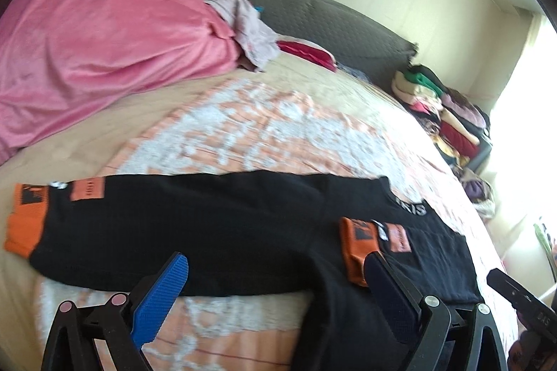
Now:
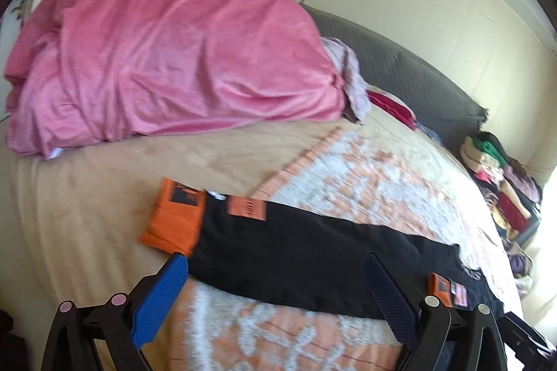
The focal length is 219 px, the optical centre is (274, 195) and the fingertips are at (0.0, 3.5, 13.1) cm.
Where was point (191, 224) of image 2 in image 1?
[38, 222]
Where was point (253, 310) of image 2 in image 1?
[87, 300]
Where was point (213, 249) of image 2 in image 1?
[53, 241]
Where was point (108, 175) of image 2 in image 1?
out of view
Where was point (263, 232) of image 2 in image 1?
[101, 211]
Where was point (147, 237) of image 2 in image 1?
[7, 244]
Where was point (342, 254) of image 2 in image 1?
[190, 217]
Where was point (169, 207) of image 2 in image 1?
[20, 211]
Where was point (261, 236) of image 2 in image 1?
[98, 216]
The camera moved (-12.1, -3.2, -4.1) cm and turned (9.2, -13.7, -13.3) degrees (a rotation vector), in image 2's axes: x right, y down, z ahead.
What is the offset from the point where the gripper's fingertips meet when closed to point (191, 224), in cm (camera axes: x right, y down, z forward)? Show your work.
Match in image 1: (38, 222)
Lens distortion: too large to triangulate
Depth ≈ 20.4 cm
Right of the camera ≈ -8.1 cm
Down from the camera ≈ 2.9 cm
Offset = (right, down, depth) − fingertips = (-8.1, 2.9, 20.4) − (0.0, 3.5, 13.1) = (-8.1, -0.6, 7.3) cm
Between the fingers? no
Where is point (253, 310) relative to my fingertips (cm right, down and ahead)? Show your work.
Match in image 1: (87, 300)
Lens distortion: too large to triangulate
Depth ≈ 17.4 cm
Right of the camera ≈ -1.8 cm
Down from the camera ≈ 10.3 cm
Offset = (right, down, depth) − fingertips = (-1.8, 10.3, 17.4) − (0.0, 3.5, 13.1) = (-1.8, 6.8, 4.3) cm
Between the fingers? no
